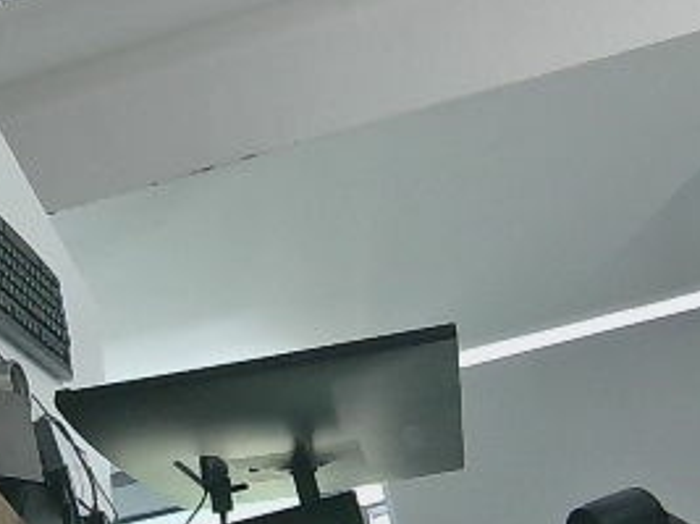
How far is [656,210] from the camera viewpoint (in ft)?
8.812

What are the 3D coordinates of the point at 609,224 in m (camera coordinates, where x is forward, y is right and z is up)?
(2.685, 0.536, 0.074)

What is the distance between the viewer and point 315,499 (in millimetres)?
1172

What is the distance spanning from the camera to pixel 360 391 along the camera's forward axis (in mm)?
1011

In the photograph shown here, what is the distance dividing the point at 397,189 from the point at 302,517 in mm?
1425

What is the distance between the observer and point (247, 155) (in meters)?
2.357

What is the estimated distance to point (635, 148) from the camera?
2545 mm

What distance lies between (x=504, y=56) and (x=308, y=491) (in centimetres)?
138.5

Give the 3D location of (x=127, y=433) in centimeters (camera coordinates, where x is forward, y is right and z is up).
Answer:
(101.7, -18.8, -14.5)

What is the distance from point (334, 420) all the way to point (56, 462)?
28.6cm

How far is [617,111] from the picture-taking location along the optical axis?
246.7cm

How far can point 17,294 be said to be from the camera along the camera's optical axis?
50.99 inches

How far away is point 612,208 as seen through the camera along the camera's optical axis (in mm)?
2654

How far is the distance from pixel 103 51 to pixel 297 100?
0.446 meters

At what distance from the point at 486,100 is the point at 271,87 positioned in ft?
1.342

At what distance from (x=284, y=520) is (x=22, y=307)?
397 millimetres

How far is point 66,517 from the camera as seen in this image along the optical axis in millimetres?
1152

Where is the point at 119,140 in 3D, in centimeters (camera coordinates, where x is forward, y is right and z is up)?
(242.3, -45.8, 24.4)
